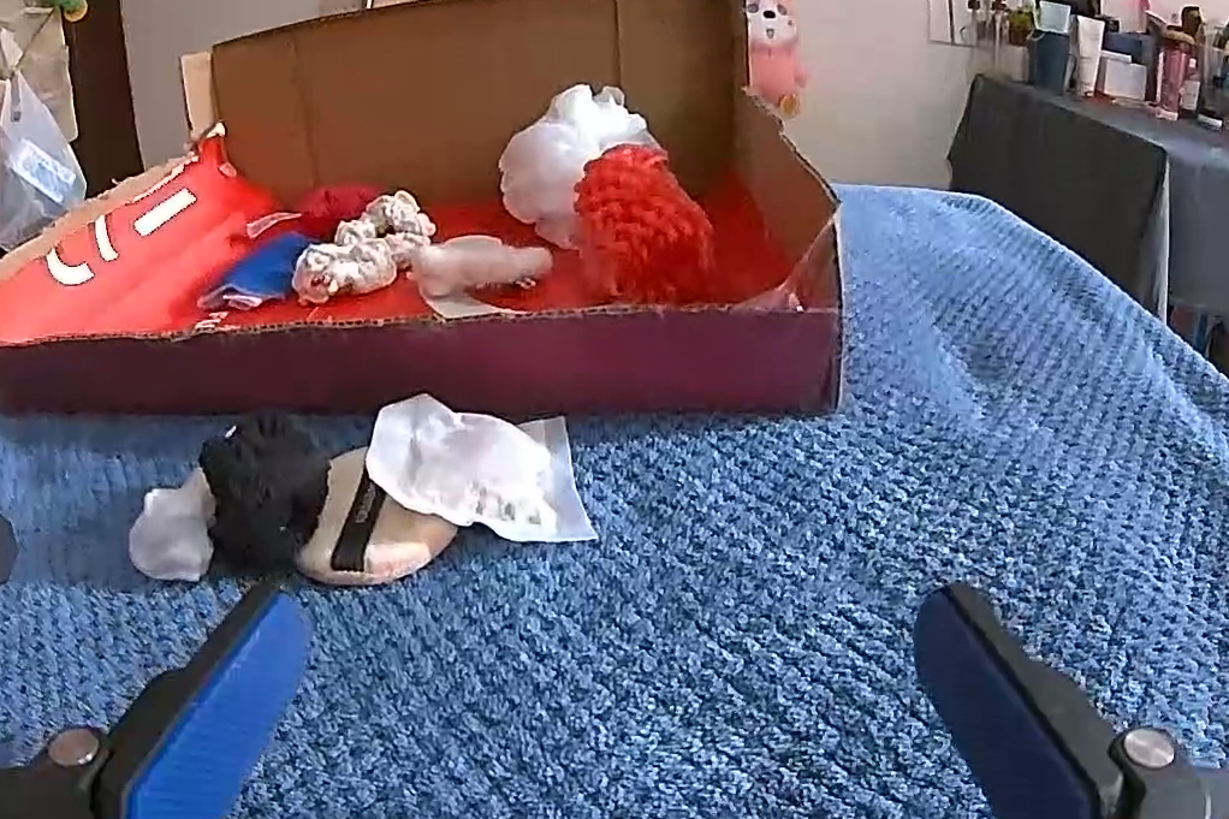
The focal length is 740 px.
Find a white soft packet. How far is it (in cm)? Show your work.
Position in the image: (449, 466)
Edges: (368, 449), (575, 487)
Apparent span = sqrt((575 - 368)^2 + (487 - 449)^2) = 210 px
Actual span ≈ 5.9 cm
Depth = focal length * actual span / apparent span = 740 * 5.9 / 210 = 20.8 cm
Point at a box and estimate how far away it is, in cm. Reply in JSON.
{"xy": [409, 96], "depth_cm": 43.0}
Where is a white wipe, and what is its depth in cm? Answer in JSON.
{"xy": [168, 541], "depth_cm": 17.2}
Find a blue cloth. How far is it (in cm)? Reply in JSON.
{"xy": [629, 818], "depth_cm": 11.8}
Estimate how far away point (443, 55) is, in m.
0.417
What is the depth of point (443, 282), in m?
0.316
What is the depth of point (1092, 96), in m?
1.040
